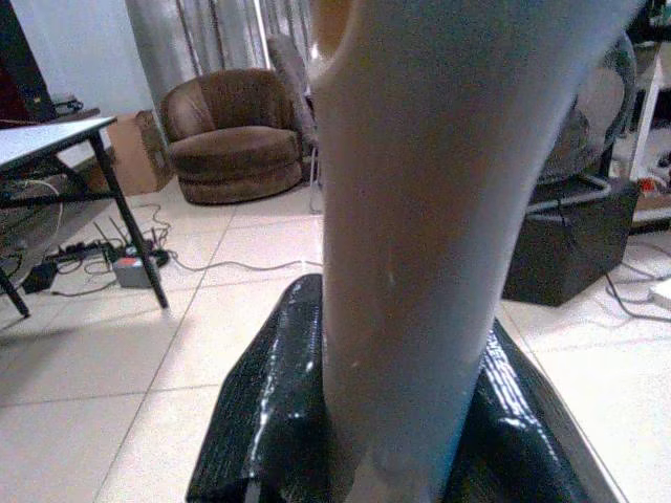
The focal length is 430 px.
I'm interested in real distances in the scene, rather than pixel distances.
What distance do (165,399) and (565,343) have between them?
103.6 centimetres

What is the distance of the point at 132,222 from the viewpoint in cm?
130.8

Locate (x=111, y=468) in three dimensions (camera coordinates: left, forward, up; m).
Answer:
(0.502, 0.947, -0.485)

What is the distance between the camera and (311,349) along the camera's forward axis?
0.06 m

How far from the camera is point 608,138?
3.625 ft

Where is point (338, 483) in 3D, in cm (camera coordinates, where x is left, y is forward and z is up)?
(0.0, 6.2, -3.4)

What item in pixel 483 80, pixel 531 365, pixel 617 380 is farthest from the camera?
pixel 617 380

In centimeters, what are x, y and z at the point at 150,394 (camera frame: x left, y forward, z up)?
(49.2, 112.1, -37.8)

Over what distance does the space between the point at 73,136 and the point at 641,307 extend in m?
1.55

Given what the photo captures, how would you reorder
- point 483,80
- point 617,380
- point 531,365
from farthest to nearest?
point 617,380 → point 531,365 → point 483,80

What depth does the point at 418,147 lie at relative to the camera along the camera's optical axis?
2.19 inches

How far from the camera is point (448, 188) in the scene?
0.06 m

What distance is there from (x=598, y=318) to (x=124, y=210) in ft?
4.54

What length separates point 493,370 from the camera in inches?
2.50

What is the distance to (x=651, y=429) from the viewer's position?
874 millimetres

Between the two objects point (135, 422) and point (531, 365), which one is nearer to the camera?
point (531, 365)

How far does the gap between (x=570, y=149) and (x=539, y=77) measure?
1225mm

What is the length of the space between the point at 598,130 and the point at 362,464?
1.27 metres

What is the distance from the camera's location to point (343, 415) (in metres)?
0.06

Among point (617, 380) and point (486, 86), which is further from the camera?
point (617, 380)

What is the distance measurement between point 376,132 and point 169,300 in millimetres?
1574

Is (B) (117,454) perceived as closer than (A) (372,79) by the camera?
No

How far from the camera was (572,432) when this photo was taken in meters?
0.06
